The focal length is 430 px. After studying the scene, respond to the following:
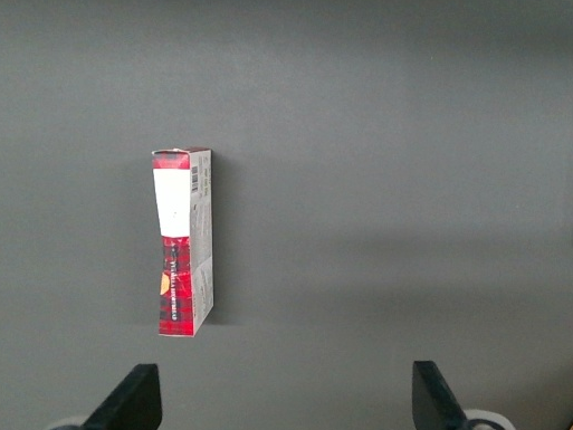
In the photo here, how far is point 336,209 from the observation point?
53.4 centimetres

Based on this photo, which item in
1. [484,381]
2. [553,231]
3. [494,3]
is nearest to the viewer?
[494,3]

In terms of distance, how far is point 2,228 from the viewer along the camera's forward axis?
0.557 metres

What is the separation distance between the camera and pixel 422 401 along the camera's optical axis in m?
0.121

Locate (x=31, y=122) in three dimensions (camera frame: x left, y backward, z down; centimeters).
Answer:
(30.1, -53.5, -11.0)

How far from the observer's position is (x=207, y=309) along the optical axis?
0.525m

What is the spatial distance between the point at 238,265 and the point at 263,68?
0.240 m

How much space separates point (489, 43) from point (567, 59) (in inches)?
3.79

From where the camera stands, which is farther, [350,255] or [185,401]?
[185,401]

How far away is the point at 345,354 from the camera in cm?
56.1

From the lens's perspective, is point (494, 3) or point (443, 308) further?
point (443, 308)

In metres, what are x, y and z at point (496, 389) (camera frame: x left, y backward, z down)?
(-0.285, -0.560, 0.236)

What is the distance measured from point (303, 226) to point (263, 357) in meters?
0.184

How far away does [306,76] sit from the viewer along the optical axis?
512 mm

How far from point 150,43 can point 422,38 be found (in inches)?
12.41

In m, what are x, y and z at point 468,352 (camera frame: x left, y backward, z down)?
(-0.242, -0.553, 0.182)

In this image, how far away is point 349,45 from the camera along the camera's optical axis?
50.4 centimetres

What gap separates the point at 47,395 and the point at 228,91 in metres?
0.468

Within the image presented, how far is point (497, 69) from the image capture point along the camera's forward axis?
1.633 feet

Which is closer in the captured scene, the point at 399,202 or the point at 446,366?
the point at 399,202

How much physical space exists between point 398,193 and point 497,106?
0.156 meters

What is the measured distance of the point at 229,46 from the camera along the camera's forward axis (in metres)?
0.512

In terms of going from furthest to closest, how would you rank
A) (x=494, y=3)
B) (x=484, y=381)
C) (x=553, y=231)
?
1. (x=484, y=381)
2. (x=553, y=231)
3. (x=494, y=3)
